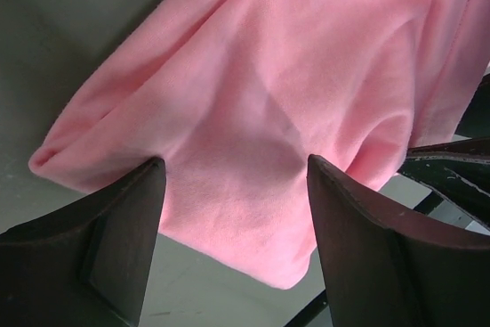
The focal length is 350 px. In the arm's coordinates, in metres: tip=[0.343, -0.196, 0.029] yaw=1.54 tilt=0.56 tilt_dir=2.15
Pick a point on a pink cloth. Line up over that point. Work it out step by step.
Pink cloth: at (298, 39)
Going straight down, the gripper lands at: (231, 162)
Offset right in the image ≈ 0.032 m
Offset up in the image ≈ 0.049 m
Image right, in the arm's axes = (cos(yaw), sin(yaw)) = (cos(1.54), sin(1.54)) = (0.031, 1.000)
Image up, in the arm's axes = (-sin(yaw), cos(yaw)) = (-1.000, 0.031)
Move = offset right × image right + offset up × image up = 0.032 × (0.031, 1.000) + 0.049 × (-1.000, 0.031) = (-0.048, 0.034) m
Target = tip + move = (0.343, -0.196) + (-0.048, 0.034) = (0.295, -0.162) m
Length of the move = √((-0.048)² + 0.034²) = 0.059 m
Lined up before the move (within 0.02 m)? 0.059 ≥ 0.02, so no
